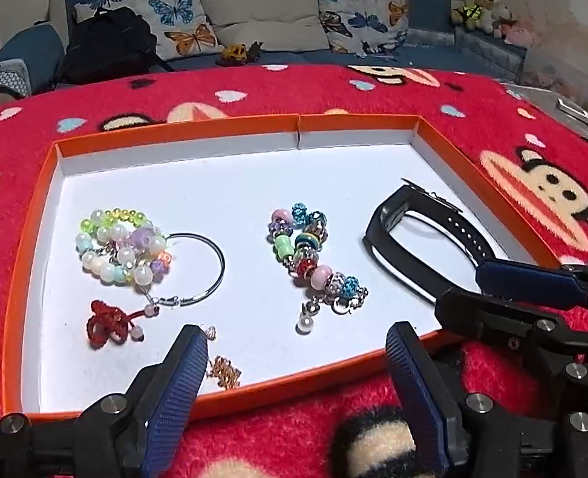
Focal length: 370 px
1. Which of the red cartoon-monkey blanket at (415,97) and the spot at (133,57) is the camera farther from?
the spot at (133,57)
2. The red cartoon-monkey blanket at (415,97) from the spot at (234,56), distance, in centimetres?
approximately 114.4 centimetres
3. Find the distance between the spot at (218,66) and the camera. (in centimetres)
approximately 135.9 centimetres
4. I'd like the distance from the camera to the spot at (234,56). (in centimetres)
approximately 133.9 centimetres
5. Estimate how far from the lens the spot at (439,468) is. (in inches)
approximately 2.5 inches
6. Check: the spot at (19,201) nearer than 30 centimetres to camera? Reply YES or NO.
YES
